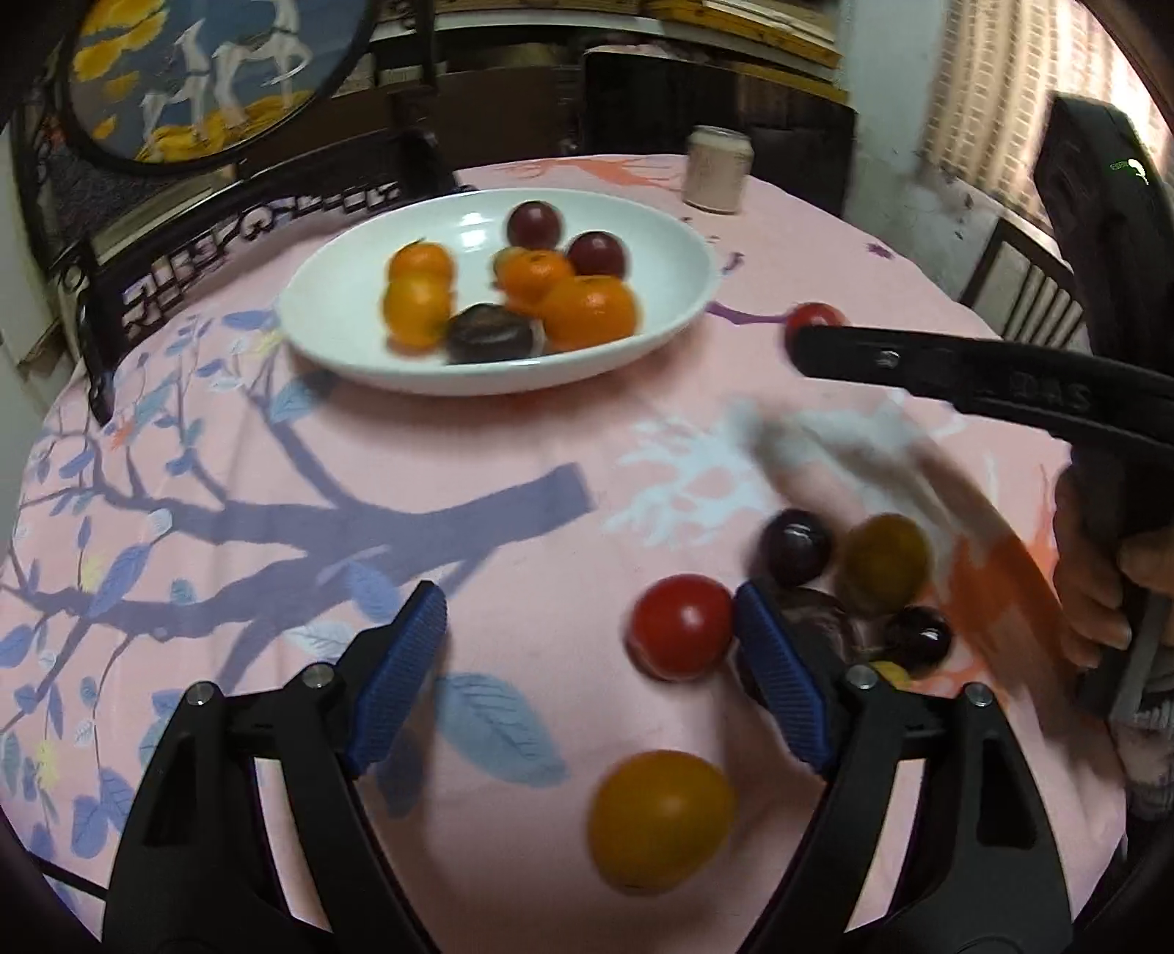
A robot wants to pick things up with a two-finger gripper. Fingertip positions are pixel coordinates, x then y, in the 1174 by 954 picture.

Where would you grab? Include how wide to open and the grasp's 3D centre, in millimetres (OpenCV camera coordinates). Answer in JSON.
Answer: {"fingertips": [[606, 586], [744, 683]], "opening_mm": 53, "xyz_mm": [27, 52, 128]}

